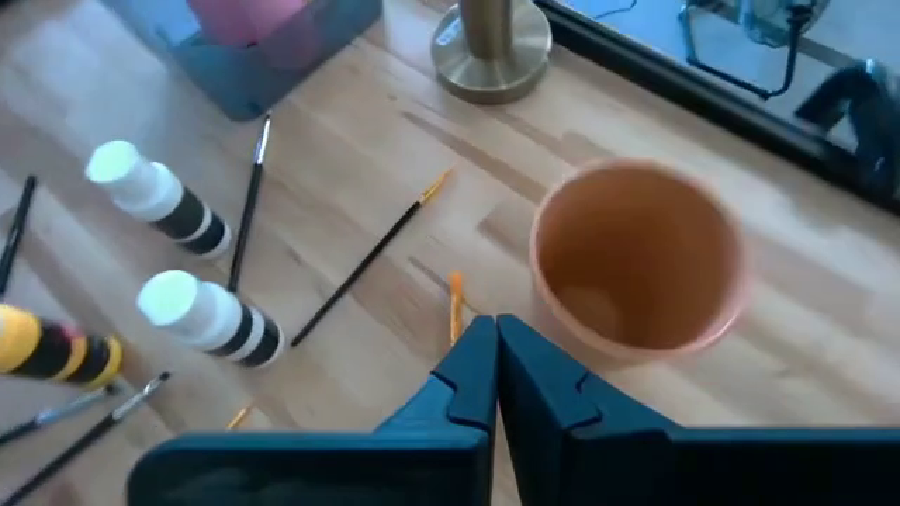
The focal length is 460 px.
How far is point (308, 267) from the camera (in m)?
0.316
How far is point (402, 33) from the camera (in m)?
0.401
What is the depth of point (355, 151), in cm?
35.4
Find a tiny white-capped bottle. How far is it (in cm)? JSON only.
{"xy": [138, 182], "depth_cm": 24.2}
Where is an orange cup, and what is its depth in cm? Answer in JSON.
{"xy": [636, 255], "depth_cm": 24.0}
